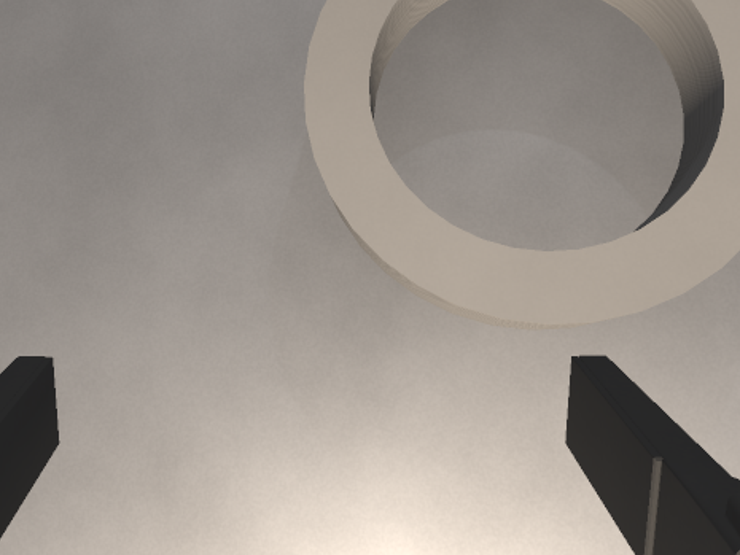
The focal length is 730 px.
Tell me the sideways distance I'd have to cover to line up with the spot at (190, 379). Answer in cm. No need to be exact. 3 cm left.
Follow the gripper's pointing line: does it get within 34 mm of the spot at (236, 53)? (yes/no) No.
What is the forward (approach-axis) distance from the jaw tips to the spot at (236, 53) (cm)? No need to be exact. Roughly 8 cm.
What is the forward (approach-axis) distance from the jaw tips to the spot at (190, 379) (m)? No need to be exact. Roughly 0.04 m.
